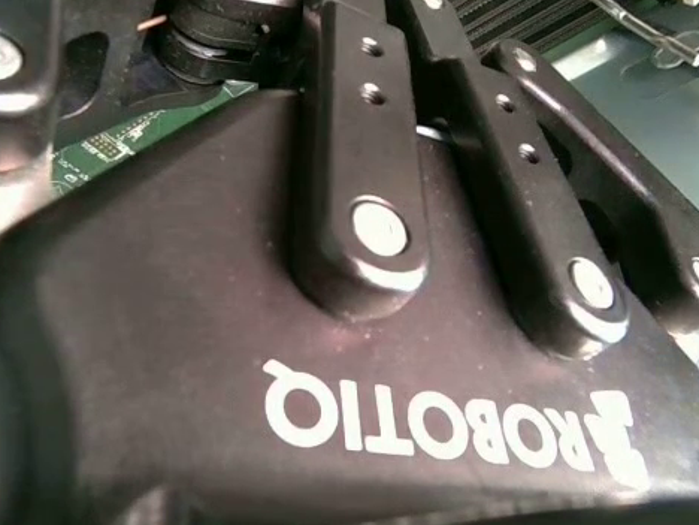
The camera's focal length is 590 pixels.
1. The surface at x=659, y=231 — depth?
0.110 meters.
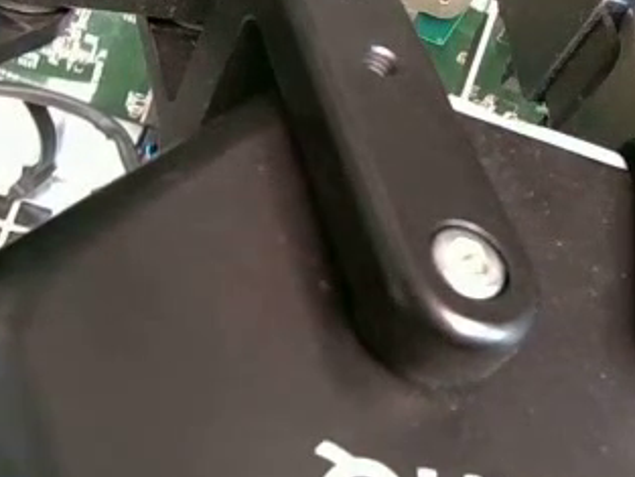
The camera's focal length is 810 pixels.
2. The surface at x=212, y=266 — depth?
0.072 meters.
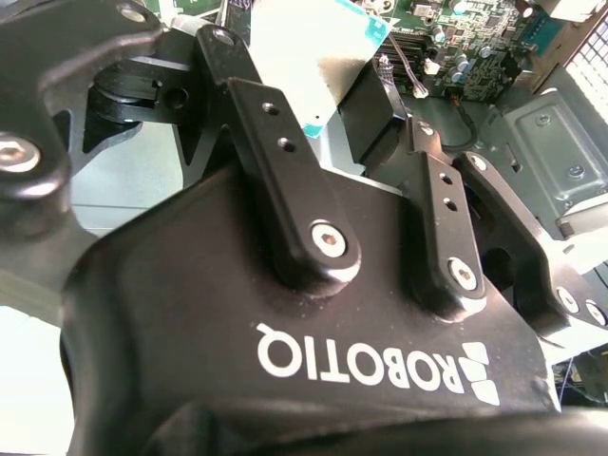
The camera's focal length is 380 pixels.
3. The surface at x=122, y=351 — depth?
0.056 meters.
